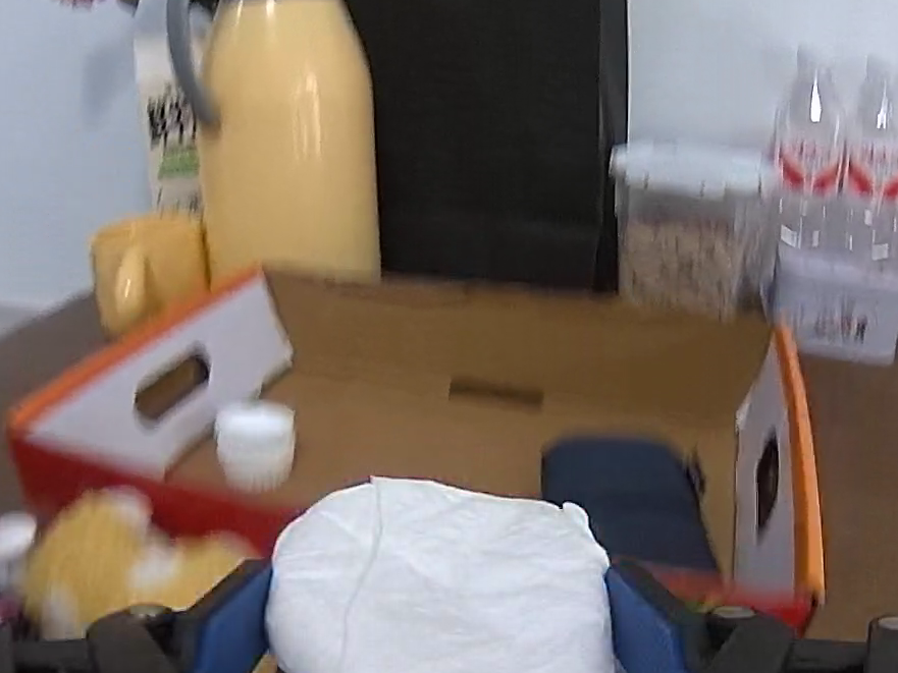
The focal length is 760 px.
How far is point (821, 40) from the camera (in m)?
0.54
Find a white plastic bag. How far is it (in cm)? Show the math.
Position in the image: (446, 629)
Edge pixels: (266, 623), (612, 637)
Apparent size = sqrt((612 - 266)**2 + (637 - 623)**2) = 346 px
True size ~ 6.0 cm
Depth = focal length * true size / apparent size = 760 * 6.0 / 346 = 13.2 cm
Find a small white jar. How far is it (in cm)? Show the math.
Position in the image: (255, 441)
Edge pixels: (216, 446), (295, 446)
Apparent size = 295 - 216 = 79 px
True size ~ 4.1 cm
Depth = focal length * true size / apparent size = 760 * 4.1 / 79 = 39.4 cm
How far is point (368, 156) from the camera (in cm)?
56.1
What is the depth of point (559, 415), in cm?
44.3
